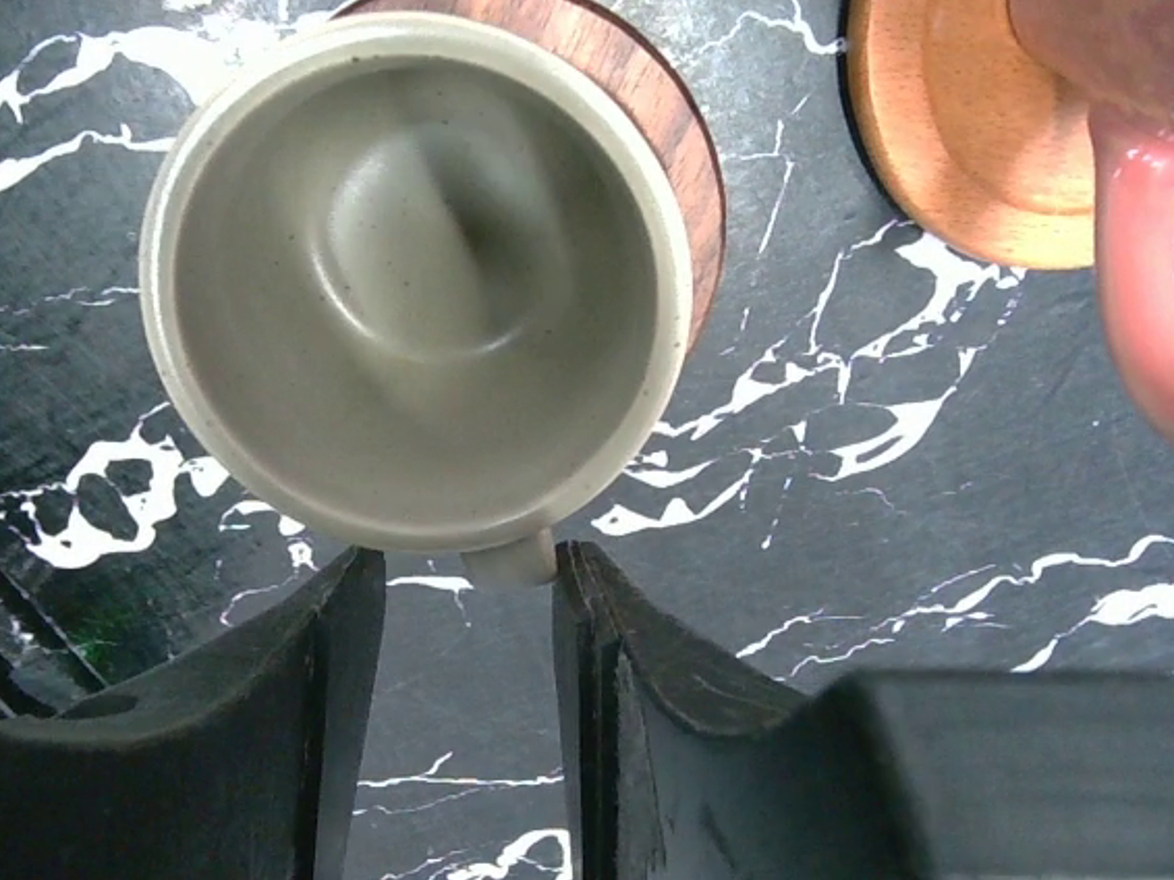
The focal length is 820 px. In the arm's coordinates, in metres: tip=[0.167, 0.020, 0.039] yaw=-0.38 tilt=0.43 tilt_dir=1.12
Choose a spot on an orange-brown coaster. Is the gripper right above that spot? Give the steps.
Orange-brown coaster: at (973, 131)
Where the gripper would land: (466, 474)
Gap right in the image ≈ 0.090 m
Gap up in the image ≈ 0.071 m
Image right, in the arm's axes = (cos(yaw), sin(yaw)) = (cos(-0.38), sin(-0.38)) = (0.929, -0.371)
Image up, in the arm's axes = (-sin(yaw), cos(yaw)) = (0.371, 0.929)
Move = gap right · image right + gap up · image up = 0.090 · (0.929, -0.371) + 0.071 · (0.371, 0.929) = (0.110, 0.033) m
Goal = tip + move = (0.167, 0.020) + (0.110, 0.033) = (0.277, 0.053) m
Length of the move = √(0.110² + 0.033²) = 0.115 m
Lined up (within 0.02 m)? 0.115 ≥ 0.02, so no
